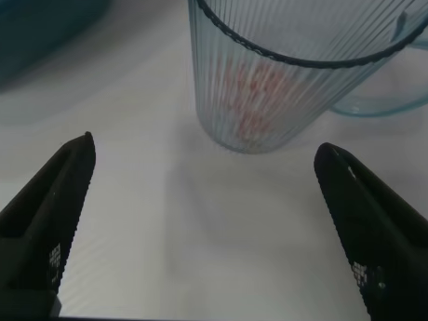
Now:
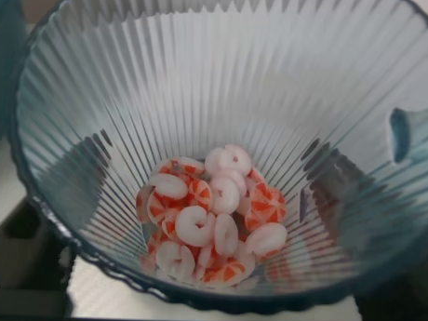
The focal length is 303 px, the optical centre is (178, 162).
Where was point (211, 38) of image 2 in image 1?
out of view
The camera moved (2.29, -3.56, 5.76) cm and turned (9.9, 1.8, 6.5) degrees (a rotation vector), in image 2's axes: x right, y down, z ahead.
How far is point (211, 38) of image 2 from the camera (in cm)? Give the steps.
Same point in image 1: out of view, so can't triangulate
Depth by eye ≈ 13.3 cm
